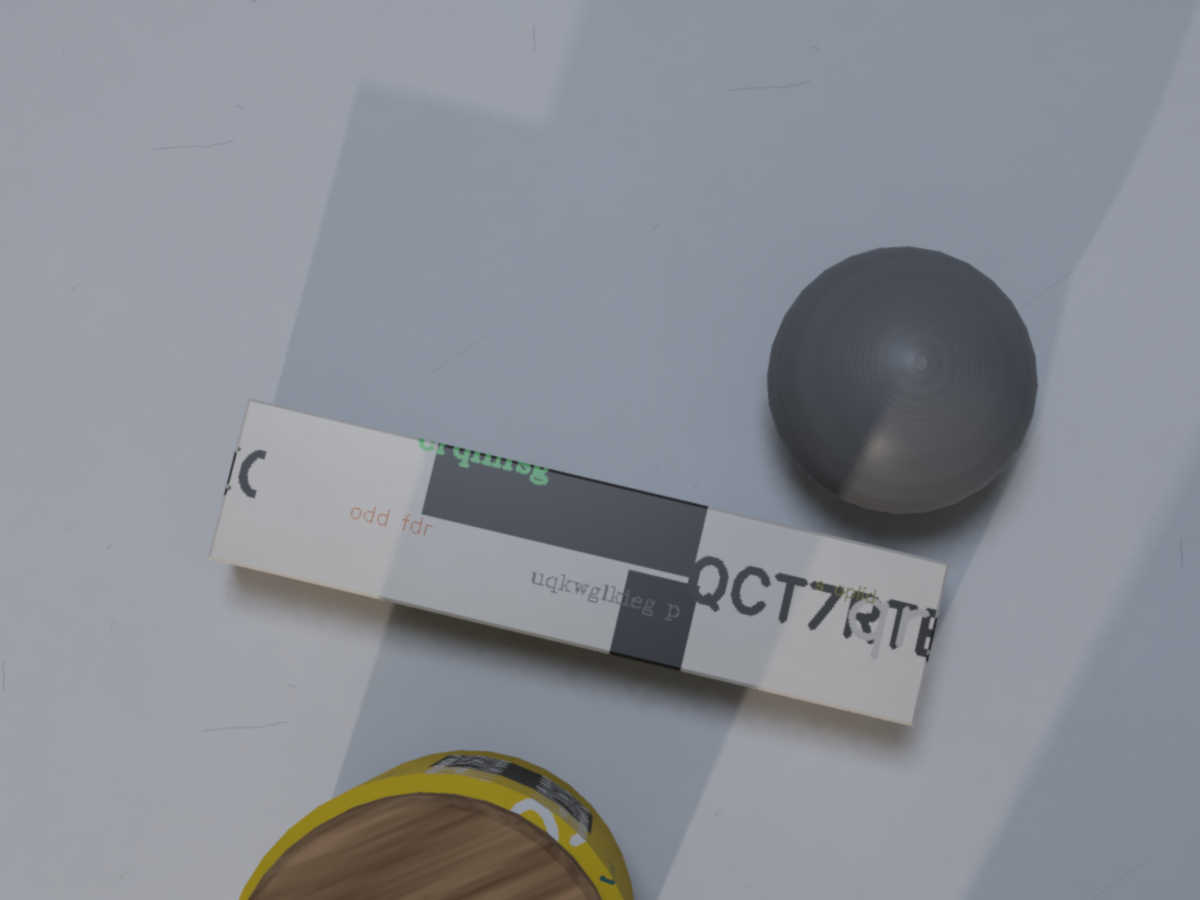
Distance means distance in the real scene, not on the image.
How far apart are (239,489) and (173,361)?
0.057m

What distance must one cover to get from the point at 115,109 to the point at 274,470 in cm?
11.8

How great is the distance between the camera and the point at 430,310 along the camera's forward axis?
585 millimetres

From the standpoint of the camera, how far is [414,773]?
0.455m

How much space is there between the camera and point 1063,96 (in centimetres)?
59.0

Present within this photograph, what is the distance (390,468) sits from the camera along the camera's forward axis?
545 mm

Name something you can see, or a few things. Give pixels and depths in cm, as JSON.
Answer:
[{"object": "ball", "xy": [902, 380], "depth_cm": 51.6}]

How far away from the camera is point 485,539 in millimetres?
543

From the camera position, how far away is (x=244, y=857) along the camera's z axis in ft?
1.876

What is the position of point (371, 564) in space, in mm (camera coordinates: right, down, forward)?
(-56, 28, 543)

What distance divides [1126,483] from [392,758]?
206 mm

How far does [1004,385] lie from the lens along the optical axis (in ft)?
1.717

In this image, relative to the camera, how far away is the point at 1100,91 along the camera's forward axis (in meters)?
0.590

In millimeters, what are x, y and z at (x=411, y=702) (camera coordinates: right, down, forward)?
(-49, 66, 575)

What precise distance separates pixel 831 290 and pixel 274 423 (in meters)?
0.141

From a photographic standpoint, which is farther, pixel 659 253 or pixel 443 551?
pixel 659 253

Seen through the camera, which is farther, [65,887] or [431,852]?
[65,887]

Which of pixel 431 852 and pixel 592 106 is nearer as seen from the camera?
pixel 431 852
